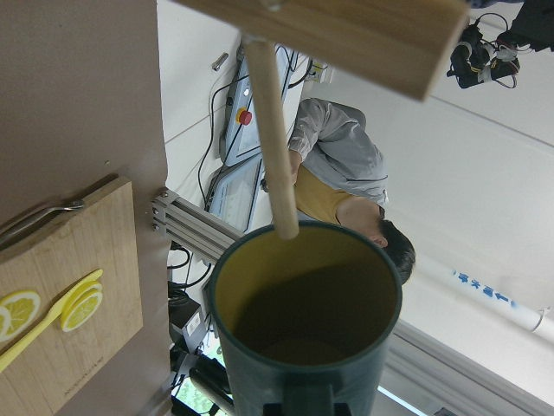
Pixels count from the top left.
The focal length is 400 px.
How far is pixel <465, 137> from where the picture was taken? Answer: That's 226 centimetres.
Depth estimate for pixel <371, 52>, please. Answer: Pixel <371, 52> sits about 10 centimetres away.
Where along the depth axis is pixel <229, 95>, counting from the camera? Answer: 81 centimetres or so.
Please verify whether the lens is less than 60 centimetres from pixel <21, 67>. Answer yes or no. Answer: yes
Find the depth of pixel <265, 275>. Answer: Close to 19 centimetres.
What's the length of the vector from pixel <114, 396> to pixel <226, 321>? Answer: Close to 71 centimetres.
